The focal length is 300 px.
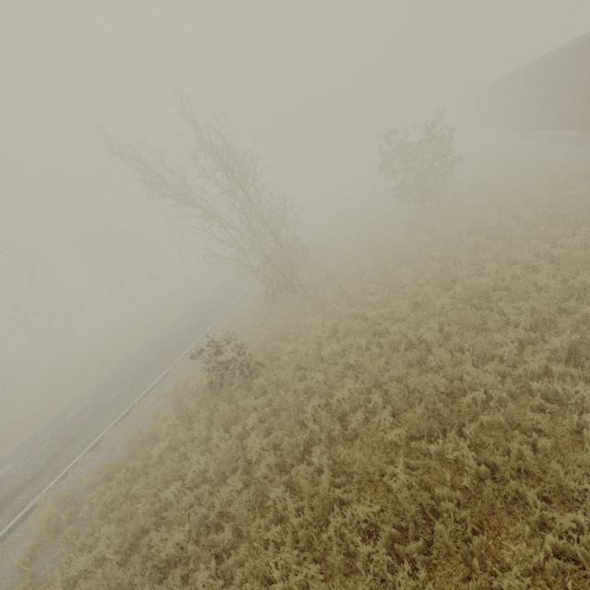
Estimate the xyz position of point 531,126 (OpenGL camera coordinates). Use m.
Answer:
(15.99, 11.38, -19.95)

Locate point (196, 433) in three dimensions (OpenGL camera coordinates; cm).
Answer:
(-303, -428, -911)

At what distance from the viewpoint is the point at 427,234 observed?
15.5 meters

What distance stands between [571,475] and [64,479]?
1410 centimetres

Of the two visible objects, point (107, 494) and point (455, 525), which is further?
point (107, 494)

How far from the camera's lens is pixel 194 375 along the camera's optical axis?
12.5 meters

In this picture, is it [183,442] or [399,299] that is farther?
[399,299]

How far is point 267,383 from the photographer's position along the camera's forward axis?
10172 millimetres

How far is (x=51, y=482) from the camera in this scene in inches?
407

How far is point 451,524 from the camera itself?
4402 millimetres

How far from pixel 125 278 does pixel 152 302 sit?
6.51 m

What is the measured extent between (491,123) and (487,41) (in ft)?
103

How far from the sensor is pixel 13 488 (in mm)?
10961

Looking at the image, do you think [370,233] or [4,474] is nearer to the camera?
[4,474]

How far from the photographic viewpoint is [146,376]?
15.2 meters

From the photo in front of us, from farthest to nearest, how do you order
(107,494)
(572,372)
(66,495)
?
(66,495) → (107,494) → (572,372)

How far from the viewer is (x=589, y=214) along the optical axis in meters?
10.3

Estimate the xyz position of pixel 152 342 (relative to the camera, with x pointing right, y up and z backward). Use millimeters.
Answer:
(-9860, -3287, -20422)

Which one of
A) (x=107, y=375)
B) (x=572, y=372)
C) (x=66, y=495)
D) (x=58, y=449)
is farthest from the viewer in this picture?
(x=107, y=375)

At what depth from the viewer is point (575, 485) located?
163 inches

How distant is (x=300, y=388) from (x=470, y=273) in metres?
7.10
